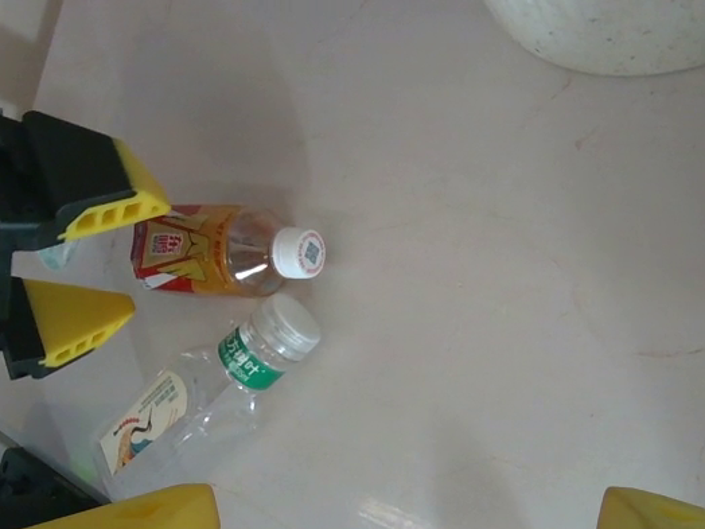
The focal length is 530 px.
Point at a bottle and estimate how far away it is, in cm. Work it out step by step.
Location: (136, 447)
Edge pixels: (97, 468), (317, 324)
Apparent span = √((317 - 97)² + (468 - 324)²) = 263 px
Physical span ≈ 17.0 cm
Distance = focal length · physical span / apparent span = 530 · 17.0 / 263 = 34.3 cm
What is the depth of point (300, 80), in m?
0.37
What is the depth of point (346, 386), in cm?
32.4
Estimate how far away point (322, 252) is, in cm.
32.4
